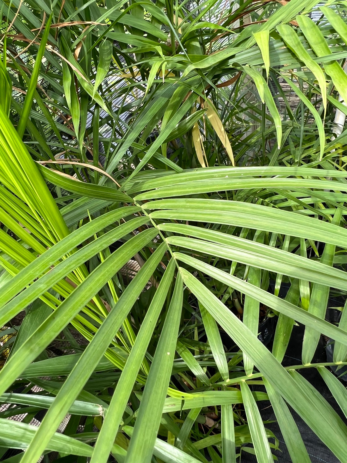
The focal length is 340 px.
Q1. Along the viewing direction, how far away is the yellow dried leaf at pixel (x=219, y=128)?
A1. 97.3 centimeters.

Q2. Is point (x=53, y=41) in excess of 200 centimeters from the lens?
A2. No.

Q3. Estimate the distance between the camera and point (x=306, y=266).
A3. 57.2 centimeters.

